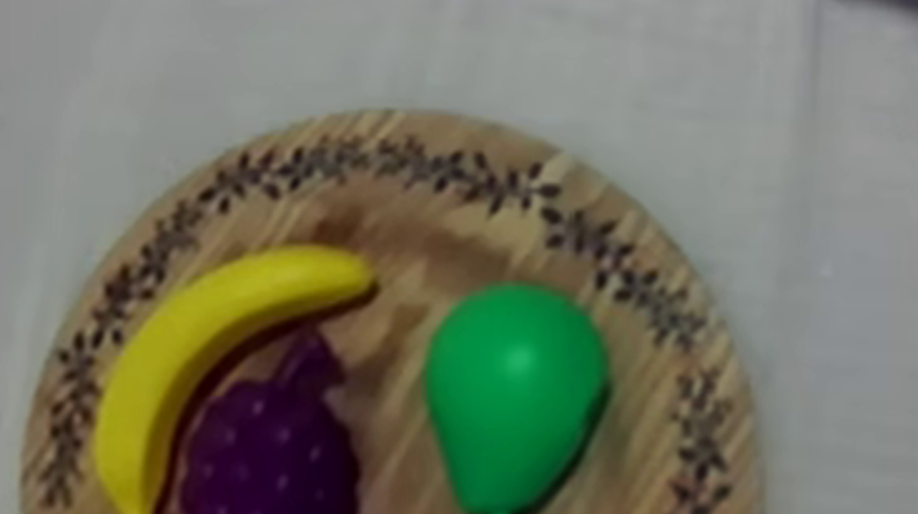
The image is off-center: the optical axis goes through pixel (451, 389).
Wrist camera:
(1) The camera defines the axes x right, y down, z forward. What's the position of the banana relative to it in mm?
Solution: (-105, -11, 396)
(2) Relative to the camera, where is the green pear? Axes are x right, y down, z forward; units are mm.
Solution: (23, 4, 329)
